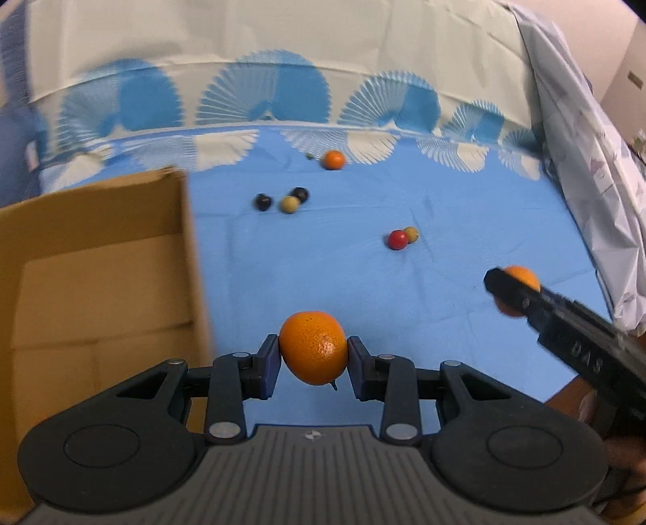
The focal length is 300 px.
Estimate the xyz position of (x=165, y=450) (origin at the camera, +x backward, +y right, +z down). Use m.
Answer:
(-0.047, -0.032, 0.039)

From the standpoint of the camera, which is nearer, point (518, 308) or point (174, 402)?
point (174, 402)

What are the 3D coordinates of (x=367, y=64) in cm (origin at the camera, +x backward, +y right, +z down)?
(-52.8, 9.6, -41.6)

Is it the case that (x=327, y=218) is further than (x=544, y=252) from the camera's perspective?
No

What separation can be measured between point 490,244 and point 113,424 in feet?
1.938

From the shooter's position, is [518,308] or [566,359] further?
[518,308]

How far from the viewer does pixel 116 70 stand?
35.1cm

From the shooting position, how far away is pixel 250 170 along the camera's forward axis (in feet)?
1.579

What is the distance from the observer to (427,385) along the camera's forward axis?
94 millimetres

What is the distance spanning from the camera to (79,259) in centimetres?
29.7

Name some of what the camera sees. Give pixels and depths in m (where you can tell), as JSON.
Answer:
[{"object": "open cardboard box", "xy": [96, 282], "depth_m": 0.290}, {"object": "blue cloth", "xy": [444, 210], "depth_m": 0.532}, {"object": "crumpled pale sheet", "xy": [586, 169]}, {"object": "red fruit", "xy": [398, 239], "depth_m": 0.442}]

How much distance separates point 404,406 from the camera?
0.070 m

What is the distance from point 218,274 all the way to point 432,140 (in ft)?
1.966

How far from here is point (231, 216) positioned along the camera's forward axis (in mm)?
425

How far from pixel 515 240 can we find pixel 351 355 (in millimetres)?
570

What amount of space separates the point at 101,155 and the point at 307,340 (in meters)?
0.563

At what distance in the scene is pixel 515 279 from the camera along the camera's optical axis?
0.174m

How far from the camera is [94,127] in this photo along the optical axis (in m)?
0.402
